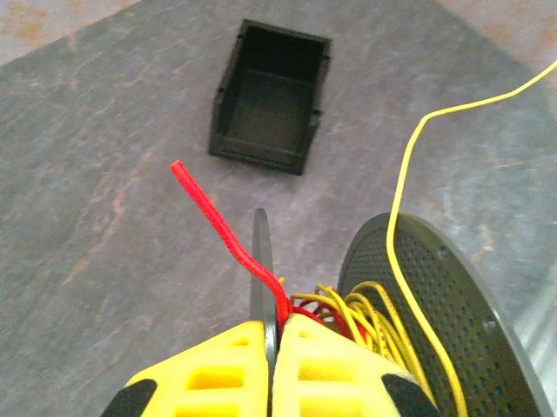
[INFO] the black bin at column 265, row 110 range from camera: 48.2 cm
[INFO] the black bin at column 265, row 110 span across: 11.7 cm
